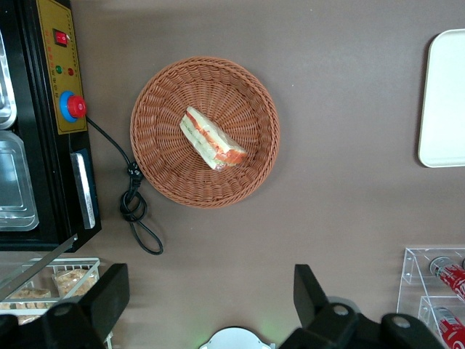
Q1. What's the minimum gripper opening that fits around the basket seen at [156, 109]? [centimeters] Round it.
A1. 29 centimeters

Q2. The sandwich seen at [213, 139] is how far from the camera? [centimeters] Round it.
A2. 50 centimeters

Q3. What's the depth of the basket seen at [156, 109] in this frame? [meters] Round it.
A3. 0.57 meters

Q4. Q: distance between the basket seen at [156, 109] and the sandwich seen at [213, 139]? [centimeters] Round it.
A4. 16 centimeters

